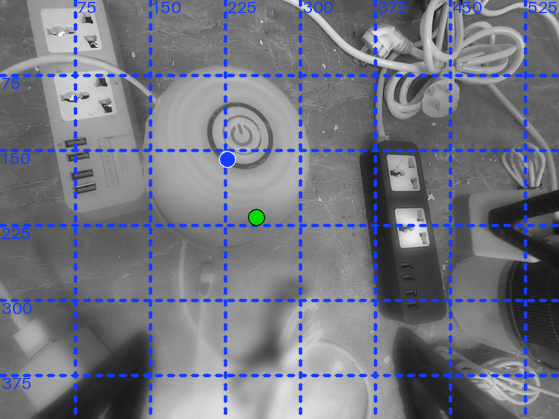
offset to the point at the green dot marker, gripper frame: 0.007 m to the left, then 0.036 m up, then 0.032 m forward
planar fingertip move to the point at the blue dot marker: 0.020 m to the left, then 0.058 m up
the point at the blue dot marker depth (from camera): 0.105 m
